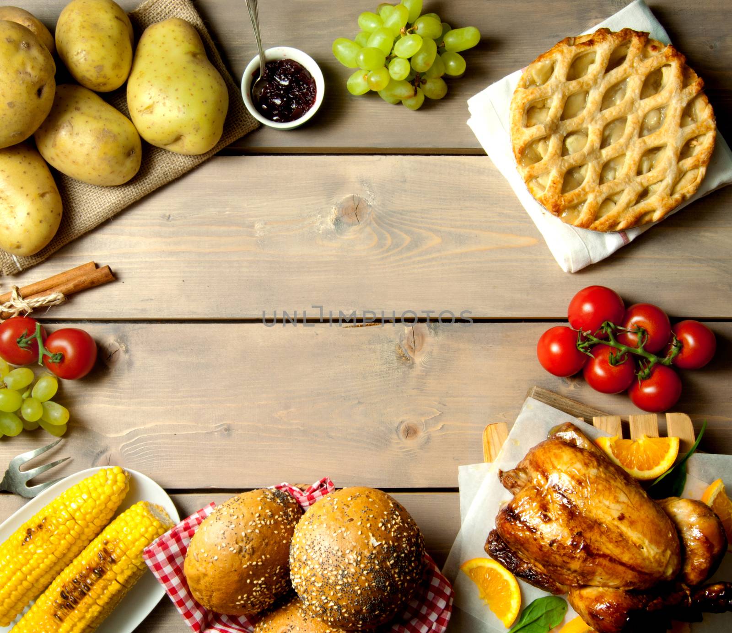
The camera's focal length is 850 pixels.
Compare the depth of the raw potato at pixel (175, 91) and the poppy seed bread roll at pixel (356, 558). Which is farther?
The raw potato
Camera-to-cinnamon stick at pixel (79, 283) range, in cm? No need to be exact.
75cm
Work out how far the lattice apple pie at pixel (610, 129) is from the camera's viewpoint. [cm] No need to be exact.
73cm
Distance between the orange slice at pixel (641, 454) and the raw potato at pixel (175, 91) please
[cm] No need to be exact.
49cm
how far is the cinnamon stick at pixel (79, 283) from the lattice apple pie at pixel (610, 129) in real life
[cm] No need to be exact.
48cm
Can you tell how far the small white bowl at pixel (283, 55) is from the camera, in cm? No need to be exact.
75cm
Where along the depth axis is the orange slice at pixel (641, 454), counting from the camera, in cm? No need to be exact.
70cm
